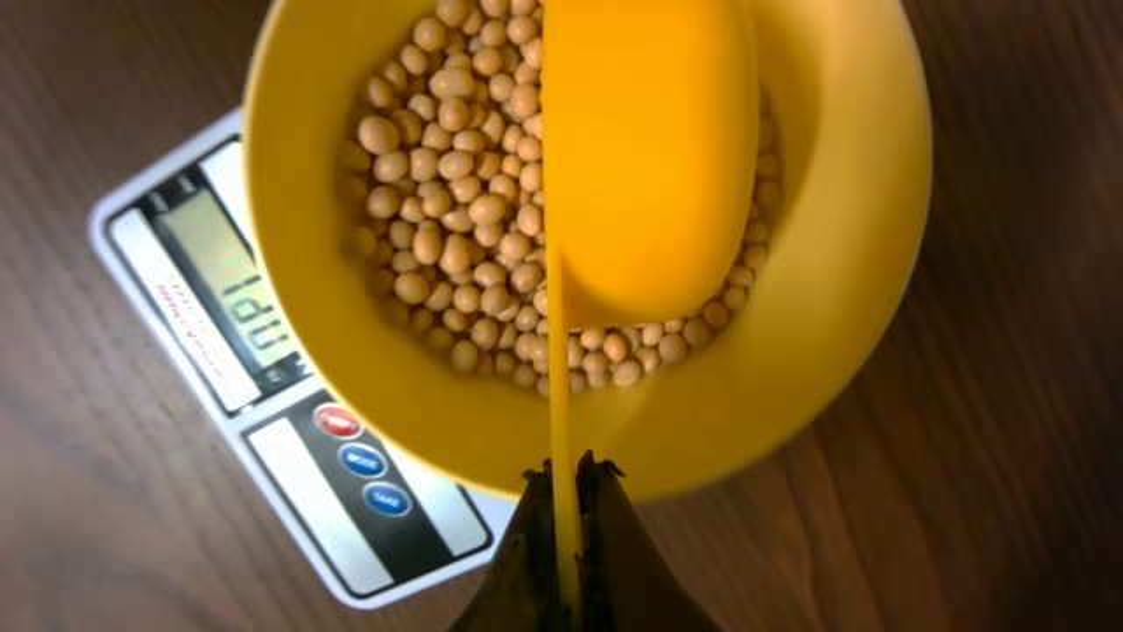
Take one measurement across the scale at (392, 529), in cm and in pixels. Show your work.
Physical size ~ 15.1 cm
Opposite edges: (155, 164), (443, 580)
Apparent size = sqrt((443 - 155)**2 + (580 - 164)**2) = 506 px
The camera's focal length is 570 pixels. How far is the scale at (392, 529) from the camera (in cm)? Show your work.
Distance from the camera = focal length * physical size / apparent size = 570 * 15.1 / 506 = 17.0 cm
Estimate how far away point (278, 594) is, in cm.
20.3
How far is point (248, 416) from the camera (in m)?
0.175
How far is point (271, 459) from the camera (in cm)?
17.7
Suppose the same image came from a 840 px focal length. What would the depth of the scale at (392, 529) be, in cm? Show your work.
Distance from the camera = focal length * physical size / apparent size = 840 * 15.1 / 506 = 25.1 cm
